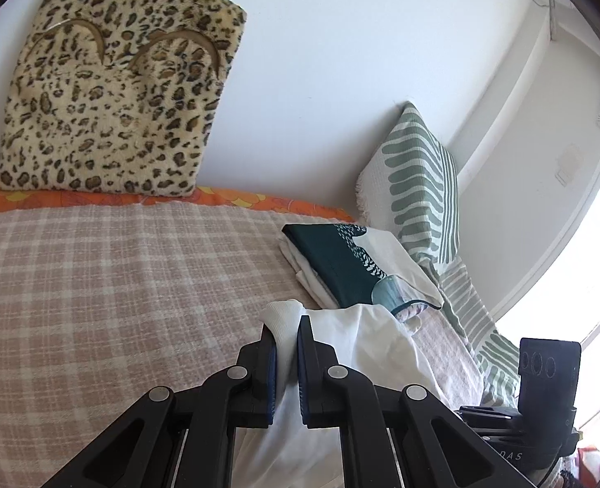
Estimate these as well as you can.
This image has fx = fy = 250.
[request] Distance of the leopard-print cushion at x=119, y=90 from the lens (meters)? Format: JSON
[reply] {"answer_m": 0.240}
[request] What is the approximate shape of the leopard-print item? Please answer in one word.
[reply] Rectangular
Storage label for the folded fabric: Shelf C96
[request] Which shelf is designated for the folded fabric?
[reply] Shelf C96
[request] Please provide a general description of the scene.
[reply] A black gripper is holding a piece of white fabric above a surface covered with a checked, brownish cloth. Folded dark green and white fabric lies beyond it, near a green-and-white striped item. A leopard-print item stands at the back against a pale wall.
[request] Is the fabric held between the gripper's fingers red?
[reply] No, the fabric is white.
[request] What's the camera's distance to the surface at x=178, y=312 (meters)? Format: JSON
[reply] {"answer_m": 0.228}
